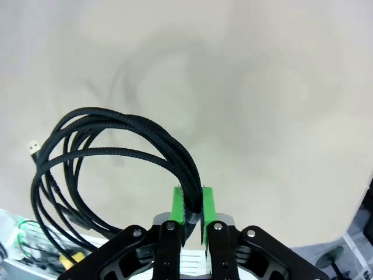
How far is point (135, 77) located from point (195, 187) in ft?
0.54

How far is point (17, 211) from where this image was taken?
1.133 ft

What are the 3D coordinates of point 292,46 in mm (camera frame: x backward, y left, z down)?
(-223, -132, -122)

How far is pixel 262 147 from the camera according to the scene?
27.5 centimetres

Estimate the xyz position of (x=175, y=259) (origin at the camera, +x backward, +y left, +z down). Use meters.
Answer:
(-0.083, 0.005, 0.049)

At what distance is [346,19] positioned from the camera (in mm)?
200

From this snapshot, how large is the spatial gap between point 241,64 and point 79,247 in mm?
680

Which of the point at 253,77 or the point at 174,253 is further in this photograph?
the point at 253,77

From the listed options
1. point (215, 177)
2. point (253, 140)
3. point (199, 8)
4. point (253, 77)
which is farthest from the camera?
point (215, 177)

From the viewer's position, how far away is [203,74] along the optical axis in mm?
241

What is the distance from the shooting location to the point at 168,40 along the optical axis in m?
0.23

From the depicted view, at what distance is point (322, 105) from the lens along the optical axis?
25.0 centimetres

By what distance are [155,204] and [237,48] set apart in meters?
0.24

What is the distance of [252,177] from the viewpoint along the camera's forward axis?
29.3cm

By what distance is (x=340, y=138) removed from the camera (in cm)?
26.8

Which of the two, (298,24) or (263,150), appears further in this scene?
(263,150)

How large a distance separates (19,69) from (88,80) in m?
0.13
